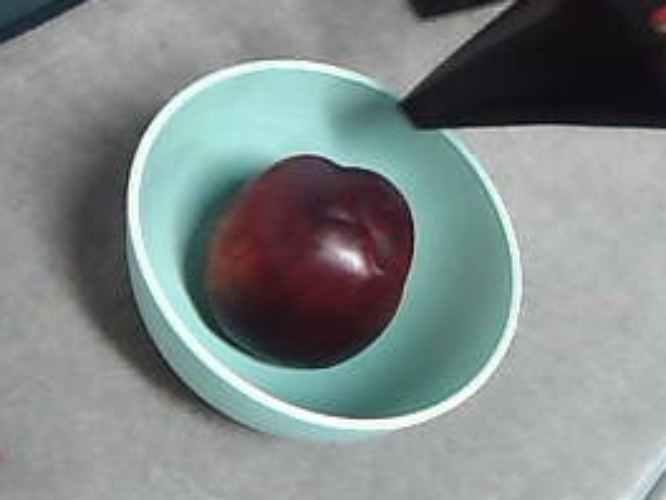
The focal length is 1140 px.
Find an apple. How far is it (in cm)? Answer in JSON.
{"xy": [311, 243], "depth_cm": 32.9}
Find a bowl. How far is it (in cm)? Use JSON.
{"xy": [256, 114], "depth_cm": 36.2}
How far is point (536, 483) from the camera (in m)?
0.387
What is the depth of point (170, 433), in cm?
34.8
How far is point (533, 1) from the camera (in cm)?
31.2
